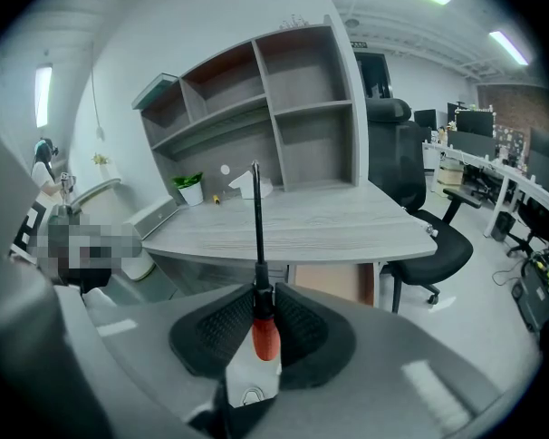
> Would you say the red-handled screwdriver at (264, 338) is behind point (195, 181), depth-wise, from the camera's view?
No.
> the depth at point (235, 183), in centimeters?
Maybe 49.1 cm.
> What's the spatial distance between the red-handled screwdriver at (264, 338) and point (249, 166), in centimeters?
Approximately 61.9 cm.
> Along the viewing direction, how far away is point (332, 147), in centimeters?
Roughly 49.1 cm.
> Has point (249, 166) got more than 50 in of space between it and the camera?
No.
